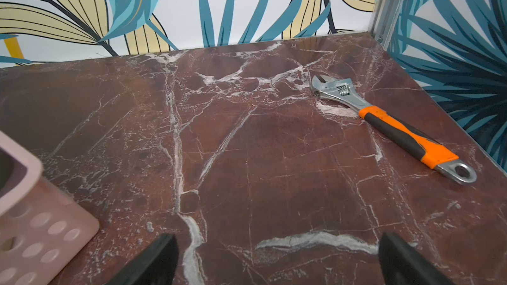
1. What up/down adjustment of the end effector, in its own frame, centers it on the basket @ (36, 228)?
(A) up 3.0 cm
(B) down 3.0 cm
B
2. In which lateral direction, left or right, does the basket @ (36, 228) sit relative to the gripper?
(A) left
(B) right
A
